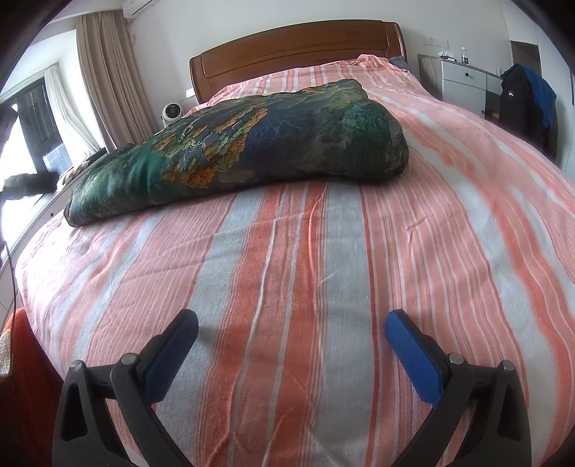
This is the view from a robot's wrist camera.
**Work out how far the surface at [116, 122] is from the camera's viewpoint. Measure in cm. Format: JSON**
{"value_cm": 167.6}

**camera to the surface at [329, 229] distance pls
Measure in cm. Format: JSON**
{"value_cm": 15.4}

**Of the two, the surface at [258, 167] and the surface at [450, 257], which is closest to the camera? Format: JSON**
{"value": "surface at [450, 257]"}

**The surface at [105, 291] closer than 10 cm to the lens? Format: JSON**
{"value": false}

**Tell me the distance from the viewpoint to the surface at [444, 176]. Measure in cm. Format: JSON**
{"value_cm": 17.8}

**Compute the norm of the vector from the surface at [116, 122] to the surface at [329, 229]. Measure in cm. Format: JSON**
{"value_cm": 285.2}

